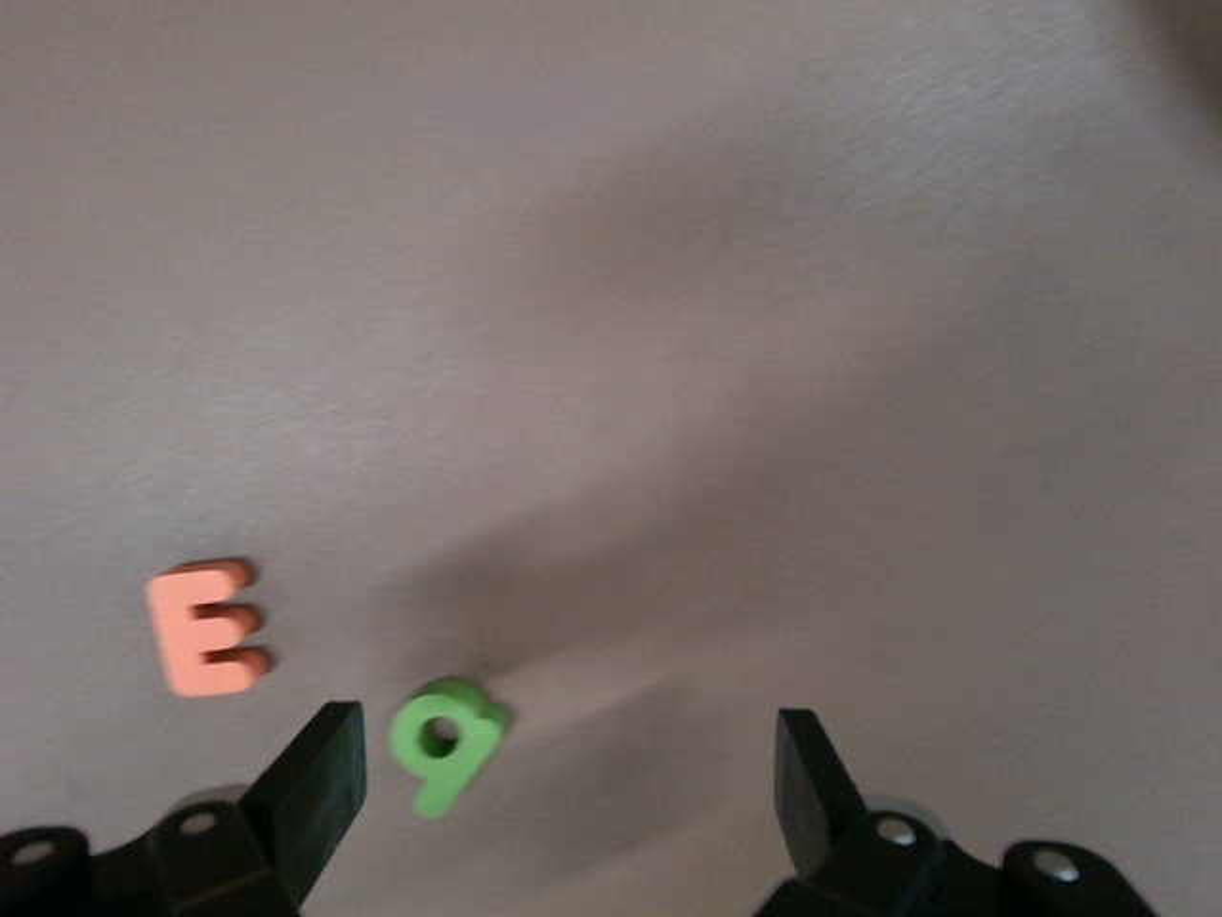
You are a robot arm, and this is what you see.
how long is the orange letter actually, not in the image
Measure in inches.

1.3 in

